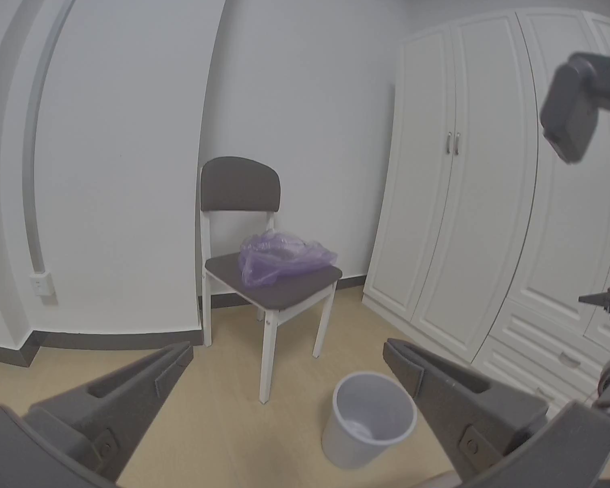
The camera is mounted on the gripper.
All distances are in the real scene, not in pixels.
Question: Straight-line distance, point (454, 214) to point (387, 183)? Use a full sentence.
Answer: The direct distance between point (454, 214) and point (387, 183) works out to 18.0 inches.

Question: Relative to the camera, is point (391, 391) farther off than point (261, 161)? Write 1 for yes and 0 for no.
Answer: 0

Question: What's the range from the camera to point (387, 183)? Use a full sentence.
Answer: Point (387, 183) appears at a camera distance of 47.9 inches.

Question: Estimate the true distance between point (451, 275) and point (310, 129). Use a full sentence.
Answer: Taking depth into account, point (451, 275) and point (310, 129) are 42.1 inches apart.

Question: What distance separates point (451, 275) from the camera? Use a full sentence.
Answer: Along the camera's viewing axis, point (451, 275) is 35.7 inches out.

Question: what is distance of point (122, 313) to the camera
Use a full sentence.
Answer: Point (122, 313) is at a depth of 23.8 inches.

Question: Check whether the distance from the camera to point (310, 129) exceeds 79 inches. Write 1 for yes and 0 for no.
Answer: 0

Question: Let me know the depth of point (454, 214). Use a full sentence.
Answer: In this image, the depth of point (454, 214) is roughly 34.8 inches.

